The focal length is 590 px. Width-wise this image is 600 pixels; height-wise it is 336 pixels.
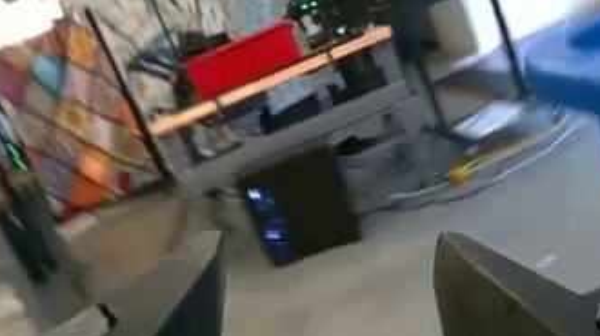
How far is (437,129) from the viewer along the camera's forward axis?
11.333 ft

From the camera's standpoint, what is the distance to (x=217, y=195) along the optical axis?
311.6cm

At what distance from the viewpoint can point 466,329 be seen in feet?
0.305

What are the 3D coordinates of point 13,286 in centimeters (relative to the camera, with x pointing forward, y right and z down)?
(279.6, -138.8, 57.1)

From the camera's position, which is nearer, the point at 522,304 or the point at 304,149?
the point at 522,304

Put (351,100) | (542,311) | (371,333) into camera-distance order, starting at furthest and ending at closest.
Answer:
(351,100), (371,333), (542,311)

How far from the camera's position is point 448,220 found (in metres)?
2.666

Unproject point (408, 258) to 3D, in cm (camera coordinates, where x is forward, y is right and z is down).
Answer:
(248.0, 44.8, 37.8)

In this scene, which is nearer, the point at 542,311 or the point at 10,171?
the point at 542,311

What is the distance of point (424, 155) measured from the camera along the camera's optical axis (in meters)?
3.135

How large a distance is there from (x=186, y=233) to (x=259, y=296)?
143.2 cm

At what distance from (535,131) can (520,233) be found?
1.084 meters

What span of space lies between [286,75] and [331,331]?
120.2 cm

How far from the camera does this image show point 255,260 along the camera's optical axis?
10.062ft

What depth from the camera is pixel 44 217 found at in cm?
329.8

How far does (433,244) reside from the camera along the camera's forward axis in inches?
99.06

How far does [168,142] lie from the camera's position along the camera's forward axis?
9.625 feet

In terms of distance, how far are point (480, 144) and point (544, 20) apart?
2.617m

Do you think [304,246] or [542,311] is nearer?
[542,311]

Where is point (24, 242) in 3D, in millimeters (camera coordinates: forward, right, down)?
(3199, -1527, 412)

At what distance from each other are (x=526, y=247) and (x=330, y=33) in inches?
64.00

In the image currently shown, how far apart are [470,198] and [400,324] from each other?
37.35 inches

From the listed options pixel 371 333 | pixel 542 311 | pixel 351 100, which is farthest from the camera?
pixel 351 100
